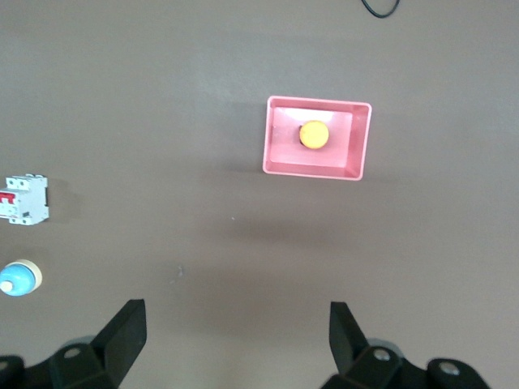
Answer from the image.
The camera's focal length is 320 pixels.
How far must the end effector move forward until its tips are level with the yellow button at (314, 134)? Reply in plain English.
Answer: Ignoring sideways offset, the yellow button at (314, 134) is ahead of the fingertips along the gripper's axis by 27.8 centimetres.
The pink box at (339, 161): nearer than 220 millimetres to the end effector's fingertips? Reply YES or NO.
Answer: NO.
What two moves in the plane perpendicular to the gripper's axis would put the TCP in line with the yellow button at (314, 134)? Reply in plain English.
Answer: The sideways and vertical offset from the gripper's axis to the yellow button at (314, 134) is 8.5 centimetres right and 11.2 centimetres up.
